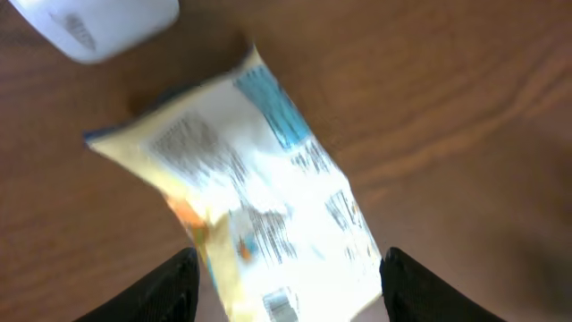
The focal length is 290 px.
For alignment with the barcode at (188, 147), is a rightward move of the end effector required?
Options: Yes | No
No
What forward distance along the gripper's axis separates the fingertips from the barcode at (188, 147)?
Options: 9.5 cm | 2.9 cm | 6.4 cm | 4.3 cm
9.5 cm
